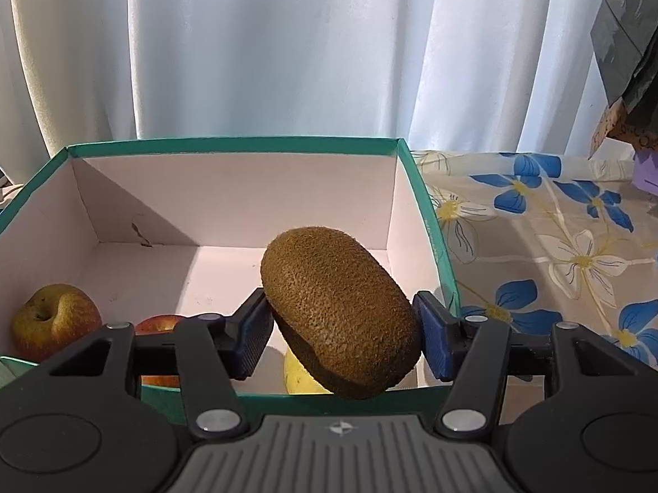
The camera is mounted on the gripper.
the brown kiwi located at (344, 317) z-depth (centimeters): 11.1
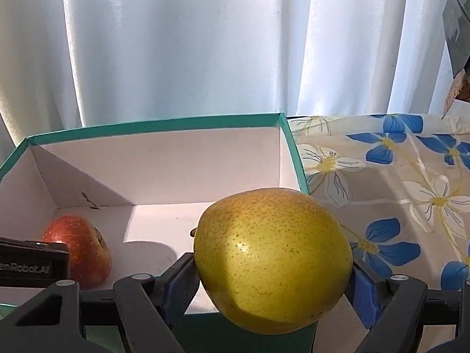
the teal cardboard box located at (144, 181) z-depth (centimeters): 36.1
